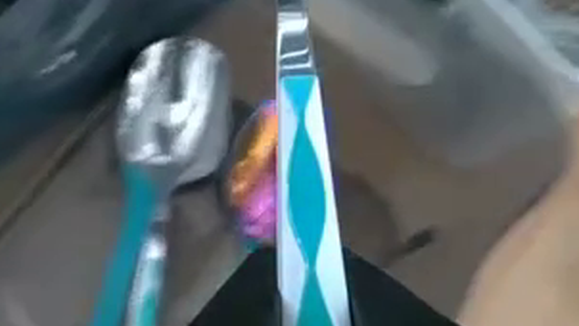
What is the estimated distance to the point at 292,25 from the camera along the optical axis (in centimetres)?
12.0

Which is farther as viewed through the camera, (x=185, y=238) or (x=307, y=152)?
(x=185, y=238)

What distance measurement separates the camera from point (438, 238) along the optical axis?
247 mm

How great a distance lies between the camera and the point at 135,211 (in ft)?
0.675

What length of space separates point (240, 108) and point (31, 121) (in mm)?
73

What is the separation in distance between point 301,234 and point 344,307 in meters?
0.012

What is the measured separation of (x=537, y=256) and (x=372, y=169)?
0.246ft

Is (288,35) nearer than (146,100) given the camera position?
Yes

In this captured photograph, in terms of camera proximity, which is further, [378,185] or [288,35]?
[378,185]

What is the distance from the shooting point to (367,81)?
223mm

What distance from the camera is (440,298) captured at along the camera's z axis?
0.237 metres

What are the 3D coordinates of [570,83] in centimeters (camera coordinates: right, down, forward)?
(8.1, -2.3, 18.8)

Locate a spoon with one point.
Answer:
(282, 96)

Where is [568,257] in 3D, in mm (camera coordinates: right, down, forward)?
(112, 38, 262)

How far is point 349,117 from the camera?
0.846ft

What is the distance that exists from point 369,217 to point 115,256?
9.7 cm

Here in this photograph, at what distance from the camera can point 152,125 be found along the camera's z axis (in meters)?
0.210

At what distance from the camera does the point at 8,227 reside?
0.642ft
